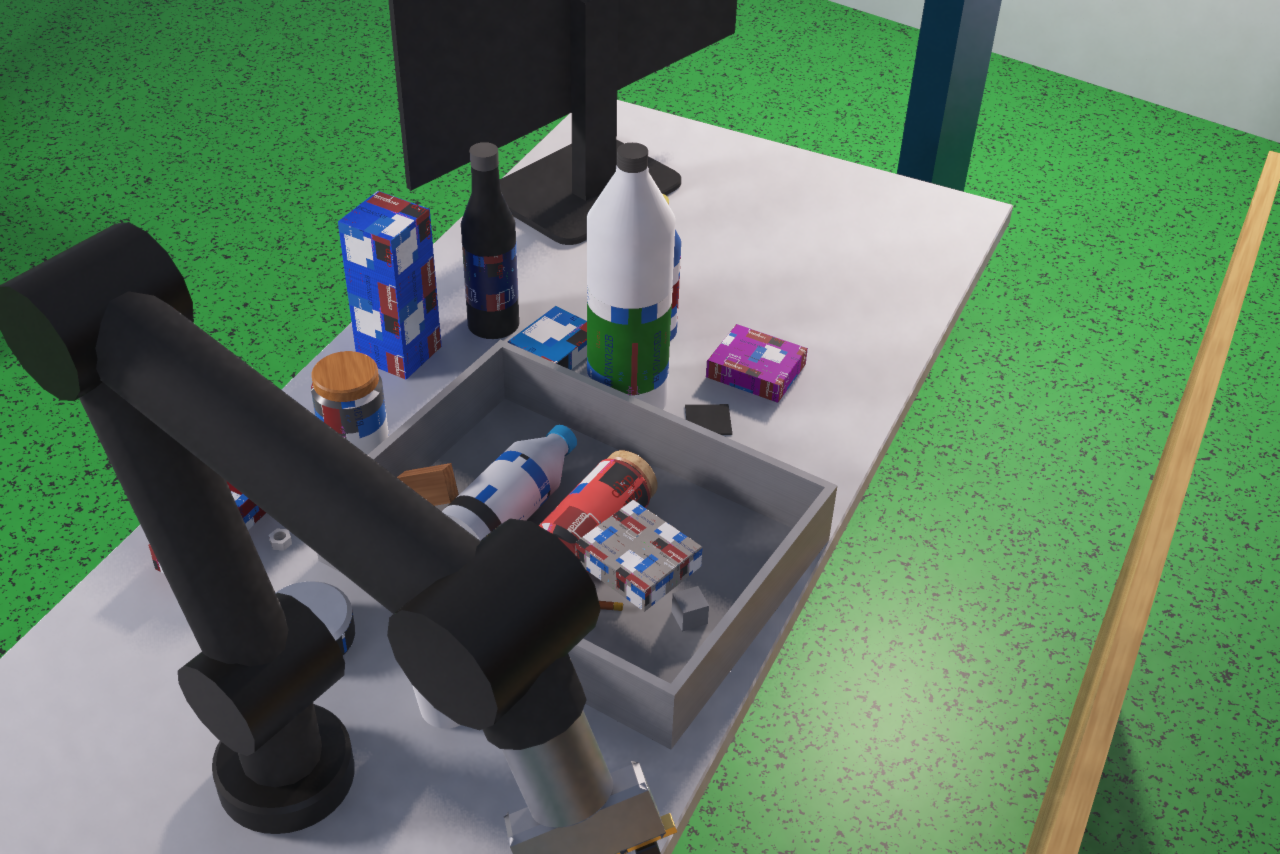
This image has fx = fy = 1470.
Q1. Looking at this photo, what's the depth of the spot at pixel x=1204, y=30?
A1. about 11.4 feet

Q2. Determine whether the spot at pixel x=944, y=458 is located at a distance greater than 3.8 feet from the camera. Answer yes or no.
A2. yes

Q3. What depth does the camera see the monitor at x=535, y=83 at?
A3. about 5.7 feet

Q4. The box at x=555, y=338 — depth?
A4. about 5.4 feet

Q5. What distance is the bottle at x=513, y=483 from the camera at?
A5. about 4.7 feet

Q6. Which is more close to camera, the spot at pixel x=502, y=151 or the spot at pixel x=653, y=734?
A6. the spot at pixel x=653, y=734

